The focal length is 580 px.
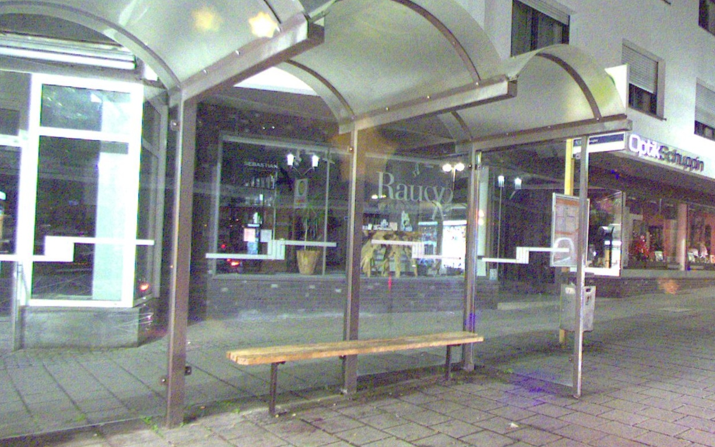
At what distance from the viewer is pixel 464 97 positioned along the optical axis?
4060 millimetres

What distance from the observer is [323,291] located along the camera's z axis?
9.50 metres

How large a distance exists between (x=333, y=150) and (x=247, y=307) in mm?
2943

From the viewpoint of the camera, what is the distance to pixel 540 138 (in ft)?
17.5

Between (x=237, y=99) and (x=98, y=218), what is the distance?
2.64 metres

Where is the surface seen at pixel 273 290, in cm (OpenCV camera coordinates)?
(-130, 102, 930)

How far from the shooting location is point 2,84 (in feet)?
25.8

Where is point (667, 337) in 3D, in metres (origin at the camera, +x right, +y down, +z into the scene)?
(4.25, 1.50, 7.54)

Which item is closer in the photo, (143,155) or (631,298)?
(143,155)

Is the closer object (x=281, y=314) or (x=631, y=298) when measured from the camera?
(x=281, y=314)

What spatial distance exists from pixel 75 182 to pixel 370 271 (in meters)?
6.58

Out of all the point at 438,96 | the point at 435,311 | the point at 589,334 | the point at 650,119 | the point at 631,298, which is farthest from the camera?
the point at 650,119

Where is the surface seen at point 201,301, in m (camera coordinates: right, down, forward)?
(-2.30, 1.12, 8.90)

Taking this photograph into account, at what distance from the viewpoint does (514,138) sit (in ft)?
18.1

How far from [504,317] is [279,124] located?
475 cm

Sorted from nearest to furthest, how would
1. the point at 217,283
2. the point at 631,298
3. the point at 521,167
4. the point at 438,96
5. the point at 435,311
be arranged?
the point at 438,96, the point at 217,283, the point at 435,311, the point at 521,167, the point at 631,298

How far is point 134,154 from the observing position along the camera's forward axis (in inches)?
327

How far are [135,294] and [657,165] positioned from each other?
10685 millimetres

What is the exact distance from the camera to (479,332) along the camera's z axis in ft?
26.6

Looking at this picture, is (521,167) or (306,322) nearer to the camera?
(306,322)

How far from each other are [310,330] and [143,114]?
3660mm

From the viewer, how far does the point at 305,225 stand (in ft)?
62.8

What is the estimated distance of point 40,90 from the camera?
7.00 m
